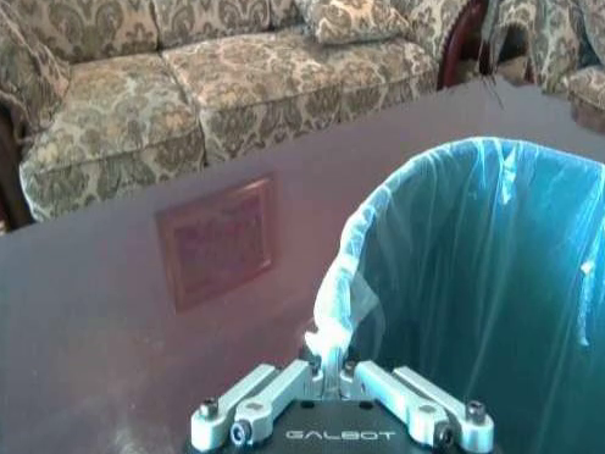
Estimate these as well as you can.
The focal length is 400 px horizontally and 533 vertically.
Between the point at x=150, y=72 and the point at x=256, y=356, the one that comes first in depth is the point at x=256, y=356.
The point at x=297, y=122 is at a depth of 1.5 m.
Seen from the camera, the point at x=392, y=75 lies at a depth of 1.6 m.
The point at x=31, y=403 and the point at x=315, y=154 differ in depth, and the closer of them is the point at x=31, y=403.
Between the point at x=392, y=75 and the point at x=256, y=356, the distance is 1.3 m.
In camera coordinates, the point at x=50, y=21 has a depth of 1.5 m.
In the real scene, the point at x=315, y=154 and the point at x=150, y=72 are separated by 0.8 m, point to point.
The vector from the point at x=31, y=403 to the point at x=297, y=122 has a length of 1.1 m.
